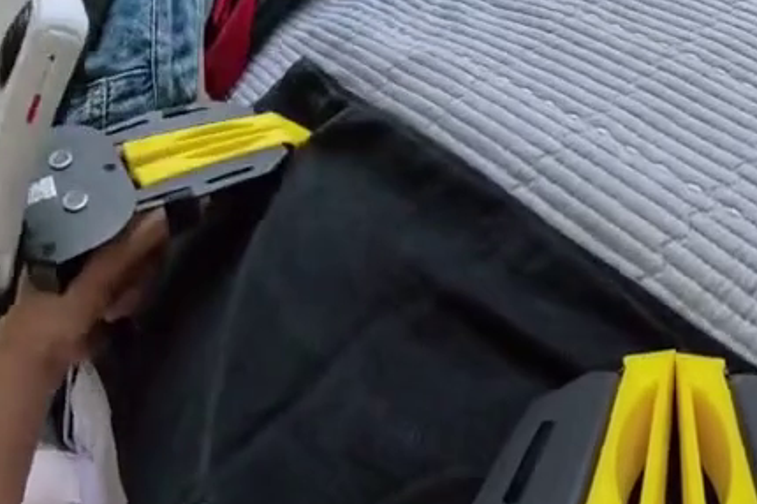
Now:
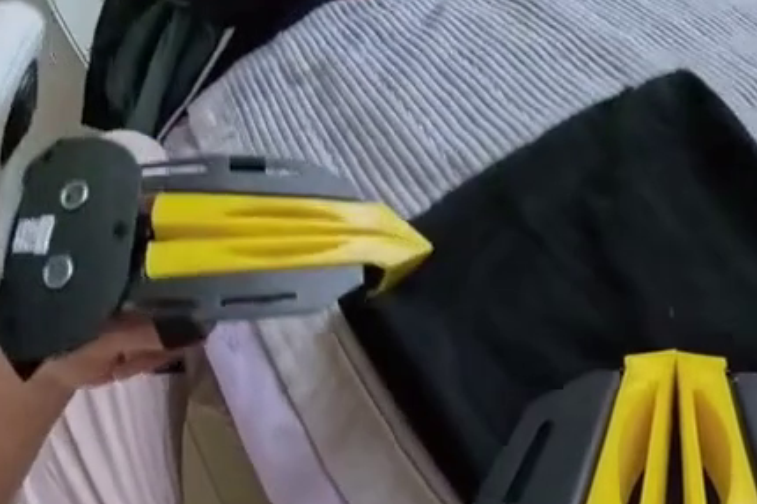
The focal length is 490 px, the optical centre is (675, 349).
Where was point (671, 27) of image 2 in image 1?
[677, 66]
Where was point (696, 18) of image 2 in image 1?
[716, 32]
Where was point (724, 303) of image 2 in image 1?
out of view
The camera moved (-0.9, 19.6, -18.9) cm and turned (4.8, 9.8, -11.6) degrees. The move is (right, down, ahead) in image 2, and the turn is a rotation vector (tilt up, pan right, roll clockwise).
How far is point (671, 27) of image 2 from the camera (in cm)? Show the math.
Match in image 1: (677, 66)
Lens distortion: too large to triangulate
Estimated depth ≈ 44.7 cm
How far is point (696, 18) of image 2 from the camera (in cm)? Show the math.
Match in image 1: (716, 32)
Lens distortion: too large to triangulate
Estimated depth ≈ 46.3 cm
